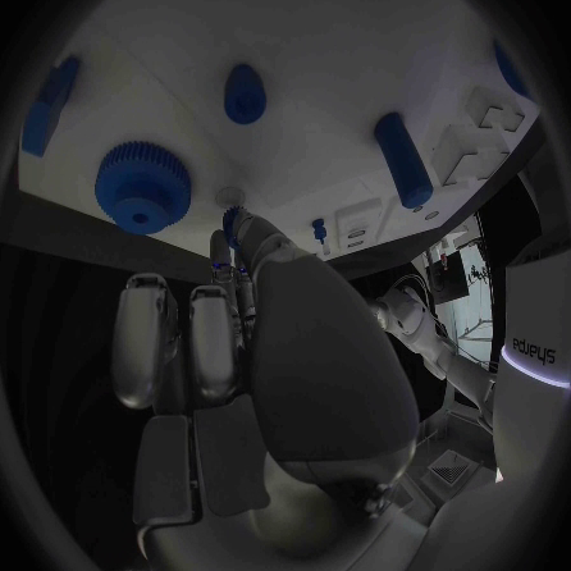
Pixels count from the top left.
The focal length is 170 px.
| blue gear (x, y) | <145, 186> |
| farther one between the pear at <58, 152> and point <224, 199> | Can't see any pear. |
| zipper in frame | No. |
